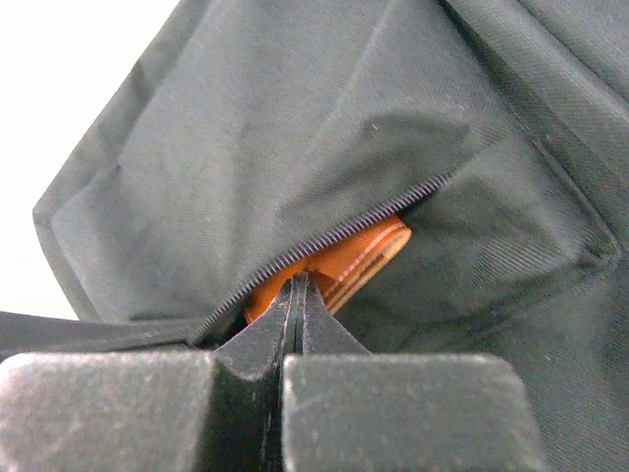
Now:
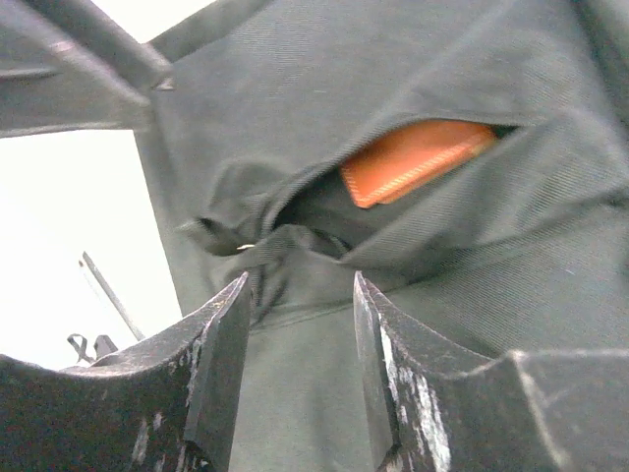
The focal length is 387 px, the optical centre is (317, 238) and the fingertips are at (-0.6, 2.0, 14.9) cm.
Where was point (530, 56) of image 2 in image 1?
[407, 110]
